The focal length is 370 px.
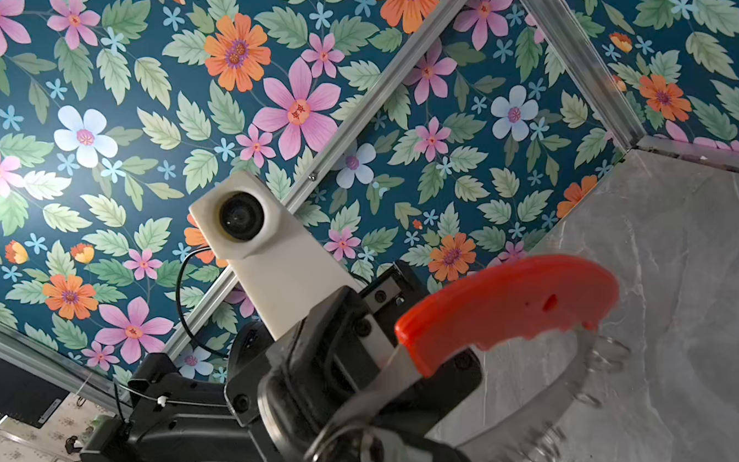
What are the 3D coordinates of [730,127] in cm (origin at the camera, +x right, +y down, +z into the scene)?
(48.1, -12.8, 47.2)

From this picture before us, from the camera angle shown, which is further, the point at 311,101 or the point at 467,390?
the point at 311,101

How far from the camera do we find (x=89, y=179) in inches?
25.52

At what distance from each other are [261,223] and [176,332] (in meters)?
0.67

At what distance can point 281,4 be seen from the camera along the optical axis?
22.95 inches

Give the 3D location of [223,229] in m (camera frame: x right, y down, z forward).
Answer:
(-0.067, 0.000, 0.177)

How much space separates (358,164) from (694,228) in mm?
499

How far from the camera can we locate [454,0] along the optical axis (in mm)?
570

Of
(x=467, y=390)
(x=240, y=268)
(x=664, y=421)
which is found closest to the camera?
(x=467, y=390)

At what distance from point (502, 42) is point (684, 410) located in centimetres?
54.7

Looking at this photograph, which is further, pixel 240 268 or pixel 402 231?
pixel 402 231

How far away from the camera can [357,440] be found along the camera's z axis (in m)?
0.09

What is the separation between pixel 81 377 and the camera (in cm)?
74.8

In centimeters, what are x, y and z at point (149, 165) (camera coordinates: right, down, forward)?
(-36.4, -10.0, 64.6)

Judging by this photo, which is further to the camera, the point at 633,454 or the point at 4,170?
the point at 4,170

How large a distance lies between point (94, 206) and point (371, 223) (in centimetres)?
47.7

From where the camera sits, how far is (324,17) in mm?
592

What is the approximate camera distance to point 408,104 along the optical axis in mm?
644

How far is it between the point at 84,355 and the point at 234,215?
31.24 inches

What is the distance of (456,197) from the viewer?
0.71 metres

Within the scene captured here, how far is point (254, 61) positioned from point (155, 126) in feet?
0.62

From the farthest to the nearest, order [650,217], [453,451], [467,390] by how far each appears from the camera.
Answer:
[650,217], [467,390], [453,451]

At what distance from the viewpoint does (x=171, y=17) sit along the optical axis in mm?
581
